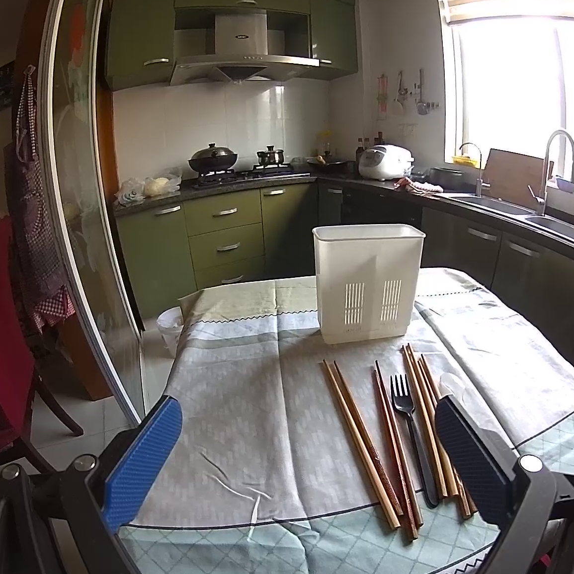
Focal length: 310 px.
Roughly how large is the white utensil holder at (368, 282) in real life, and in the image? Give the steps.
Actual size ≈ 16.6 cm
Edges: (368, 224), (374, 339)
Apparent size = √((374 - 368)² + (339 - 224)²) = 115 px
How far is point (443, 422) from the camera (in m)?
0.102
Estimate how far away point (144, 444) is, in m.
0.081
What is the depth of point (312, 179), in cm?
181.8
